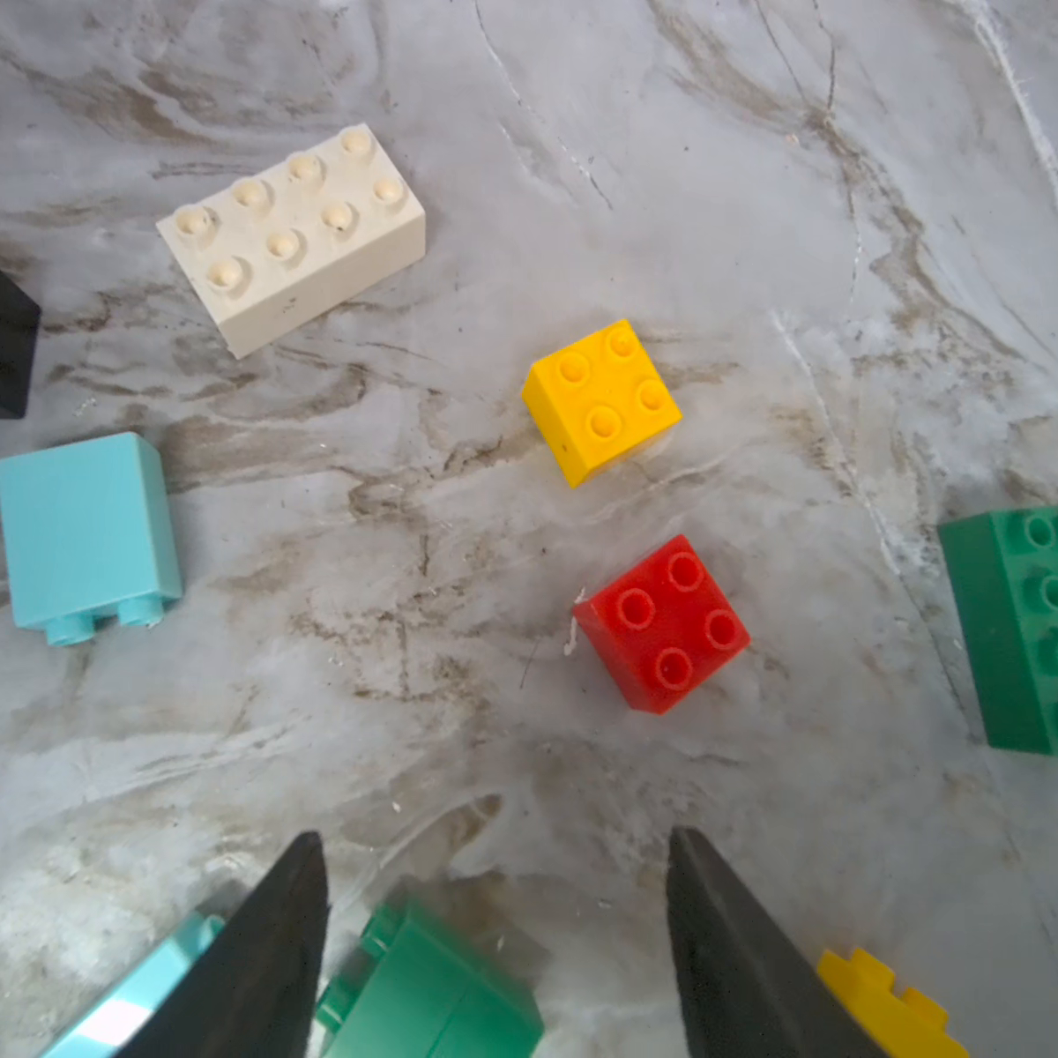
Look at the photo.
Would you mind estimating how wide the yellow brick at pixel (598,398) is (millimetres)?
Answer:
35mm
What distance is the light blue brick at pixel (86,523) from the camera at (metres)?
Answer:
0.141m
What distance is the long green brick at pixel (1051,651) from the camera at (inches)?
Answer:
6.3in
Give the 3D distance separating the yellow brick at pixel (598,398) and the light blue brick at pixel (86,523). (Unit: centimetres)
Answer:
13.0cm
